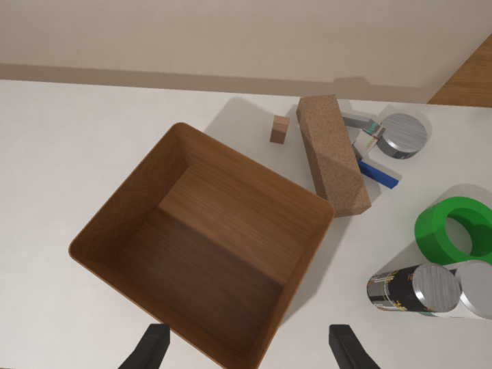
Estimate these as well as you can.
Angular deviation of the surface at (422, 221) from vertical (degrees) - 0°
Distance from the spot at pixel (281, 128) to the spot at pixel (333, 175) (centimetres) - 12 centimeters
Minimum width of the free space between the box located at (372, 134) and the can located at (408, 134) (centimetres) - 3 centimeters
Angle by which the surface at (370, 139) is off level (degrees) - 90°
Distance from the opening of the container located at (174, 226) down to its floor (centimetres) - 13 centimeters
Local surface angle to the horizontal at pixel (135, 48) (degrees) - 90°
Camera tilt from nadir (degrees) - 23°
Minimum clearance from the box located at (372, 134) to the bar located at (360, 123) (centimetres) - 4 centimeters
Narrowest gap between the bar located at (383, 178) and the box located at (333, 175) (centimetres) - 1 centimeter
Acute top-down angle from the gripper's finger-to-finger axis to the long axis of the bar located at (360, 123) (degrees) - 14°
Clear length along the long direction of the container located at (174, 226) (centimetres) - 25 centimeters
